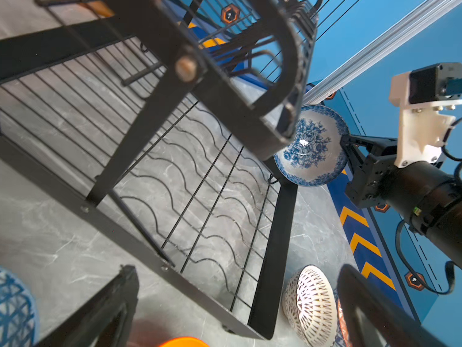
Prompt: The white-blue floral bowl at pixel column 311, row 160 stays where it is. Does the dish rack at pixel column 109, row 104 need to be moved left or right to reach it?
Response: Right

Prompt: Vertical direction only, in the image: which way is the white-blue floral bowl at pixel column 311, row 160 from the dish rack at pixel column 109, row 104, up or down?
Response: Down

Prompt: Would a 5.4 in advance along the gripper axis leave the fingertips short of the level of the white-blue floral bowl at pixel column 311, row 160?
Response: Yes

